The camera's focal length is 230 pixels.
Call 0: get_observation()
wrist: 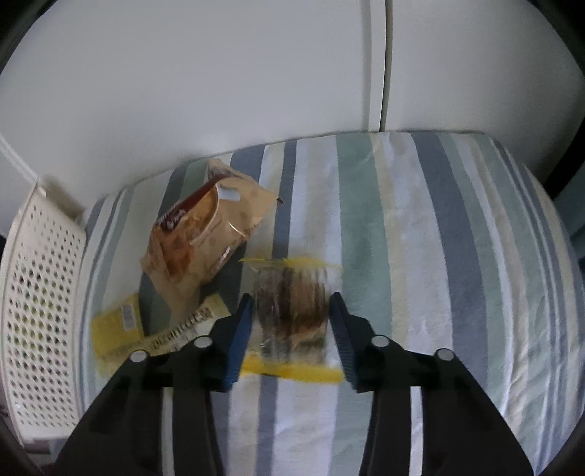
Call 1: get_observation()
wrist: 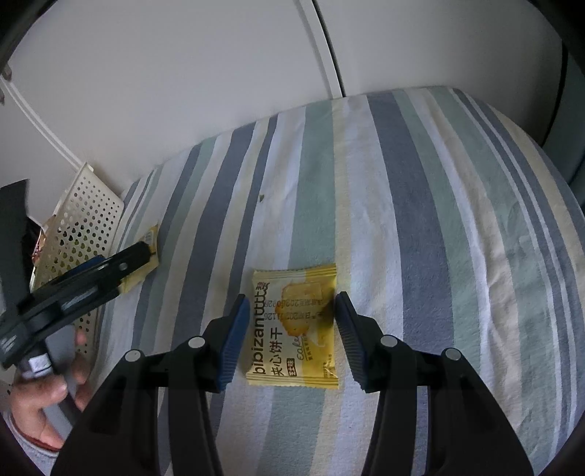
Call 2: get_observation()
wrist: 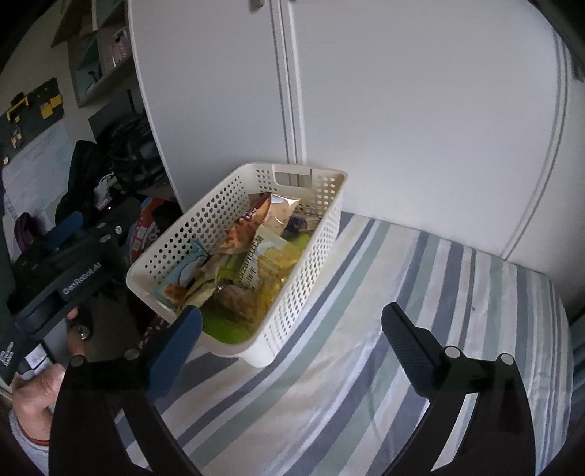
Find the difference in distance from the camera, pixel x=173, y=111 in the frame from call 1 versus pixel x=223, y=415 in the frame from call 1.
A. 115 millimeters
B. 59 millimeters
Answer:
A.
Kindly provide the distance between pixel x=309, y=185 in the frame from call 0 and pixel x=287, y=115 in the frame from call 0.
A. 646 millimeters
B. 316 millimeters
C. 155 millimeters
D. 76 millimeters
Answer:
D.
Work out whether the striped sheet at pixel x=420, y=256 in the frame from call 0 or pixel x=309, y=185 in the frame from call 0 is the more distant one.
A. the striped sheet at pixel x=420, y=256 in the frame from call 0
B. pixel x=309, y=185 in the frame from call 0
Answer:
B.
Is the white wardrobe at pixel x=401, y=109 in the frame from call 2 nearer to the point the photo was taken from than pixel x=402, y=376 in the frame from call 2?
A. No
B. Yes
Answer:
A.
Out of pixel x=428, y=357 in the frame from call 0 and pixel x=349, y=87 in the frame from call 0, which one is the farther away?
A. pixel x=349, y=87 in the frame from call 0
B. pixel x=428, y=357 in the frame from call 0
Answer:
A.
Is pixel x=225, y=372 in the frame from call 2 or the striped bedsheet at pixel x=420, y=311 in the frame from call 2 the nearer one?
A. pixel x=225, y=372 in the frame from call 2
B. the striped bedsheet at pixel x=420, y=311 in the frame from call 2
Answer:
A.
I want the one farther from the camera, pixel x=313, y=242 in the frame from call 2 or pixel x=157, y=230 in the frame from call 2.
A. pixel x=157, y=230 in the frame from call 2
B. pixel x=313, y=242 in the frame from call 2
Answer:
A.
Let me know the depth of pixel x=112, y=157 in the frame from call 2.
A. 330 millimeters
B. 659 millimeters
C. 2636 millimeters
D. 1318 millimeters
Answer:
B.
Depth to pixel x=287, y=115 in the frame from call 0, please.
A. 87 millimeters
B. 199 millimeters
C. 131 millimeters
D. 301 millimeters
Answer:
B.
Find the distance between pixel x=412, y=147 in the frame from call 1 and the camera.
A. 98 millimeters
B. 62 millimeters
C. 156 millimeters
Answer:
C.
